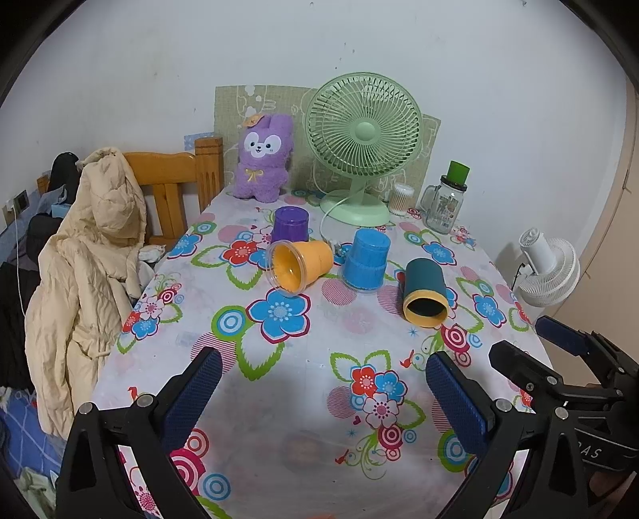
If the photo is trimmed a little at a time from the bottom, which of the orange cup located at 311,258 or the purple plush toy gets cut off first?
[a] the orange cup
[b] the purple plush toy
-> [a] the orange cup
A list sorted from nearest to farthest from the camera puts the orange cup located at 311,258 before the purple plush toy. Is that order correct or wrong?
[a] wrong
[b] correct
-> [b] correct
